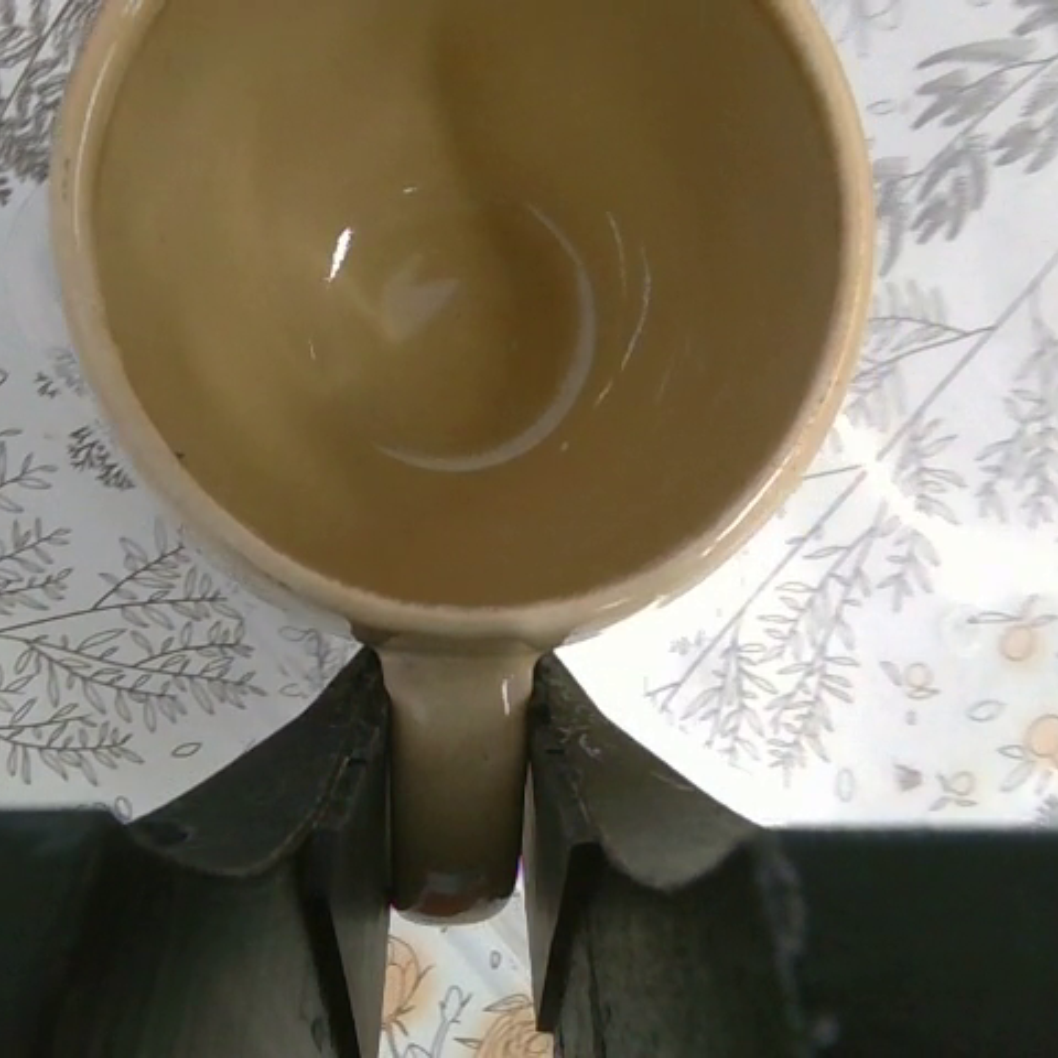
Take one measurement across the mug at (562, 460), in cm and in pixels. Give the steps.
Real size ≈ 7.3 cm
Endpoints: (131, 460), (807, 460)
Apparent size = 807 - 131 = 676 px
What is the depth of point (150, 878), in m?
0.040
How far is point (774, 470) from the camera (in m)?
0.103
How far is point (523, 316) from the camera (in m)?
0.164
